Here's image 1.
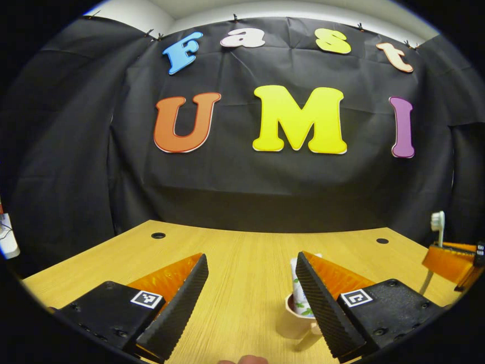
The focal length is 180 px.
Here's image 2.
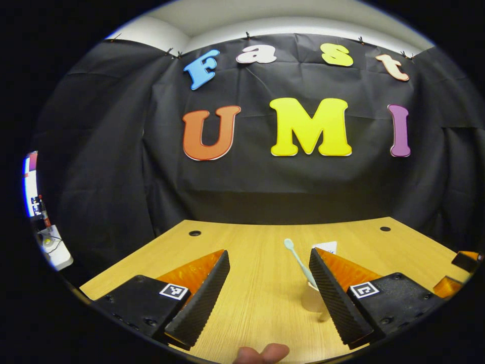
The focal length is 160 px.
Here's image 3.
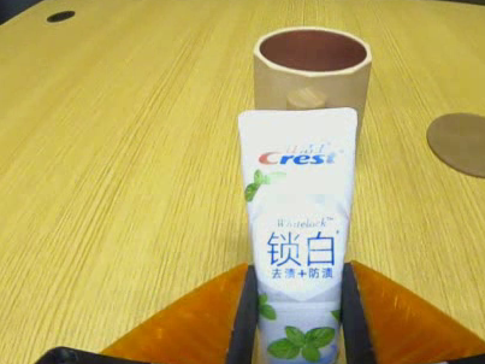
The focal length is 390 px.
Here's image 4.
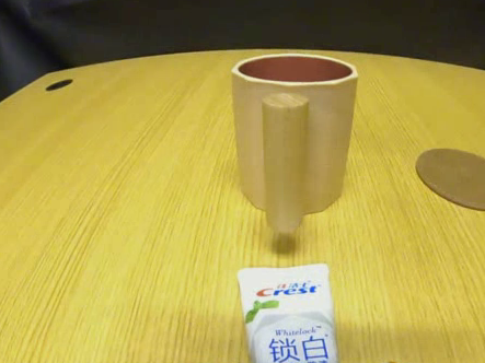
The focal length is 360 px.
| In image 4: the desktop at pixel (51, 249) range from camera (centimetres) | 21.6 |
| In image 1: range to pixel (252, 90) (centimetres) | 59.7 |
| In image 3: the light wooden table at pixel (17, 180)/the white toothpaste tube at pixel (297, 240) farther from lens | light wooden table |
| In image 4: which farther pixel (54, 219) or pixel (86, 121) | pixel (86, 121) |
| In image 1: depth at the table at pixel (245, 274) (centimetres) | 35.8 |
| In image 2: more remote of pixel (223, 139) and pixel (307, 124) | pixel (223, 139) |
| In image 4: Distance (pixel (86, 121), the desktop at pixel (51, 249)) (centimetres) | 23.1 |
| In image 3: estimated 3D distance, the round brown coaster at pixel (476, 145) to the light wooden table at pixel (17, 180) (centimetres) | 38.5 |
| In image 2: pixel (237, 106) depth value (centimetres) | 66.6 |
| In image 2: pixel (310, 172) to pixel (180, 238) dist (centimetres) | 60.0 |
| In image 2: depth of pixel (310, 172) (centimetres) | 62.1 |
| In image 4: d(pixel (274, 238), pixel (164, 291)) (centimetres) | 7.5 |
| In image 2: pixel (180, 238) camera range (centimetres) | 55.1 |
